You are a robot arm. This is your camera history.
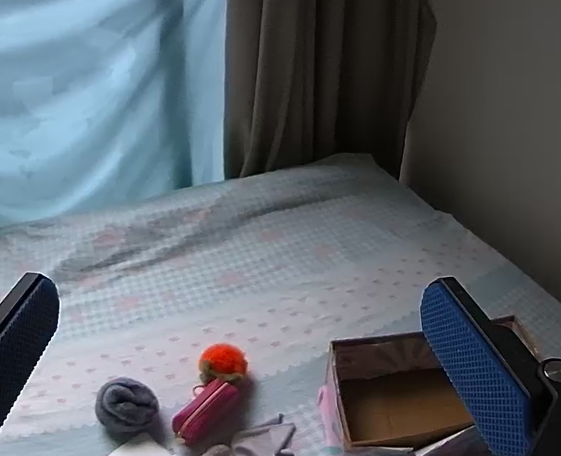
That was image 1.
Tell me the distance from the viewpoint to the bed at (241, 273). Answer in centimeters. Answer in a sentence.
The estimated depth of the bed at (241, 273) from the camera is 80.8 cm.

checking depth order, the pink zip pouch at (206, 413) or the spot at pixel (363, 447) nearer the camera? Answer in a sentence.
Between the pink zip pouch at (206, 413) and the spot at pixel (363, 447), the lens is nearest to the spot at pixel (363, 447).

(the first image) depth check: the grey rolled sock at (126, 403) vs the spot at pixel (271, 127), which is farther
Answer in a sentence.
Checking the grey rolled sock at (126, 403) against the spot at pixel (271, 127), the farther from the camera turns out to be the spot at pixel (271, 127).

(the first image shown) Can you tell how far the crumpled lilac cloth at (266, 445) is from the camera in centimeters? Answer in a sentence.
Along the camera's viewing axis, the crumpled lilac cloth at (266, 445) is 52.6 cm out.

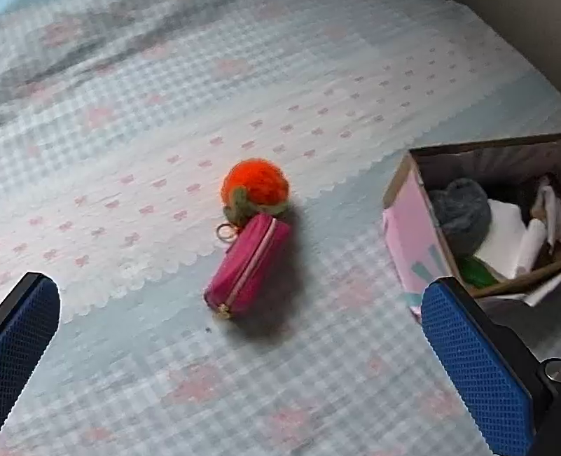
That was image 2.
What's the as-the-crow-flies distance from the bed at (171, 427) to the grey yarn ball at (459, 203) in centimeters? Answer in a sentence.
Taking depth into account, the bed at (171, 427) and the grey yarn ball at (459, 203) are 37.7 cm apart.

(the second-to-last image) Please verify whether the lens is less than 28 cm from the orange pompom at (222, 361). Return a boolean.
False

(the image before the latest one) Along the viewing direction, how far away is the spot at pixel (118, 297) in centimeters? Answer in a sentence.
The spot at pixel (118, 297) lies at roughly 72.5 cm from the camera.

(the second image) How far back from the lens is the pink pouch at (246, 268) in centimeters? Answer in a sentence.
The z-distance from the camera to the pink pouch at (246, 268) is 39.7 cm.

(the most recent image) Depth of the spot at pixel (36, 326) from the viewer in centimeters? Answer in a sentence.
The spot at pixel (36, 326) has a depth from the camera of 9.4 cm.

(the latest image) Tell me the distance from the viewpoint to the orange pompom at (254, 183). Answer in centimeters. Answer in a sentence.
Seen from the camera, the orange pompom at (254, 183) lies at a depth of 44.2 cm.

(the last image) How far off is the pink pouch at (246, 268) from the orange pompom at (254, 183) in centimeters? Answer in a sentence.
The distance from the orange pompom at (254, 183) to the pink pouch at (246, 268) is 9.6 cm.

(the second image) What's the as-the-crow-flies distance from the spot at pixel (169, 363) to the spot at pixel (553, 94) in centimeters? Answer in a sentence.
A straight line from the spot at pixel (169, 363) to the spot at pixel (553, 94) would be 78.7 cm long.

